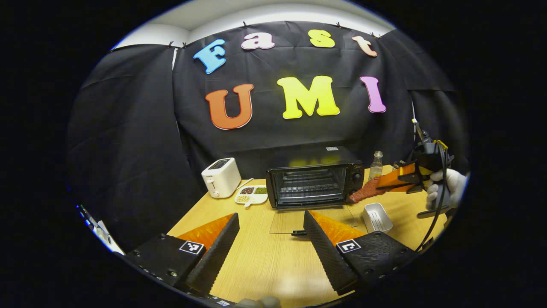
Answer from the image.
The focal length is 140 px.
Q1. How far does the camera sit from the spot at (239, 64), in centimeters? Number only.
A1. 63.9

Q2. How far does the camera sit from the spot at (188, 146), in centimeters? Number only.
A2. 79.0

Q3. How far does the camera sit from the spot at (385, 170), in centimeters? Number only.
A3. 56.8

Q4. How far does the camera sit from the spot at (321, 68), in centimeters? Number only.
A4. 61.7

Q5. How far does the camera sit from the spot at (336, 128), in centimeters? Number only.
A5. 70.3

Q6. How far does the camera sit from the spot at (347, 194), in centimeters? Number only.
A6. 40.5

